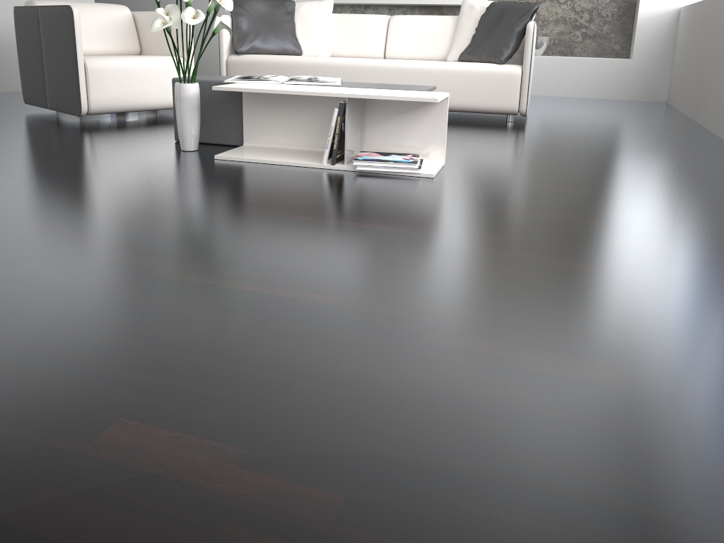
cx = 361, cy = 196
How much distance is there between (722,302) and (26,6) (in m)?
3.98

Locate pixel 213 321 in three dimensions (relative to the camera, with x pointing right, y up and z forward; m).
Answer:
(-0.29, -0.24, 1.20)

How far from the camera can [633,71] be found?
19.6ft

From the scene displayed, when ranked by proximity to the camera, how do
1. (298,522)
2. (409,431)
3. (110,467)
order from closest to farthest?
(298,522) → (110,467) → (409,431)

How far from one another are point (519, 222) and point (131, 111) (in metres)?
2.70

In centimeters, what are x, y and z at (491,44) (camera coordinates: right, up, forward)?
(88, 103, 423)

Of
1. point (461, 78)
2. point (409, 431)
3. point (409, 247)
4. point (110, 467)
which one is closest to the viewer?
point (110, 467)

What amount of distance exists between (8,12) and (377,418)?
5.48 metres

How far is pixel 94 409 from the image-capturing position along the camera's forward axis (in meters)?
0.91

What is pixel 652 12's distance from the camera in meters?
5.82

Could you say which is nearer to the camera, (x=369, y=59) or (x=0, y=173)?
(x=0, y=173)

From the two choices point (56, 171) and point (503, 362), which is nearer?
point (503, 362)

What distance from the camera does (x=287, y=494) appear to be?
76cm

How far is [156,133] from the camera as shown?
3.36 meters

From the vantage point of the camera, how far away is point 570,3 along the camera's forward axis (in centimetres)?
627

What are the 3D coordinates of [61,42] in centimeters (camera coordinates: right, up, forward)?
(-170, 87, 353)

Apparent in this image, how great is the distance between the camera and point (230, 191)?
2186 mm

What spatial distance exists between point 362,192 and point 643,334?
3.89 ft

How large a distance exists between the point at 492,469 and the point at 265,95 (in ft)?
7.62

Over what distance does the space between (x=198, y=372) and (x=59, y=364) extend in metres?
0.24

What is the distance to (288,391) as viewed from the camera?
97cm

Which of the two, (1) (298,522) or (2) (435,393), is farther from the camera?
(2) (435,393)

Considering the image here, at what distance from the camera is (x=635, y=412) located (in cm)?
94
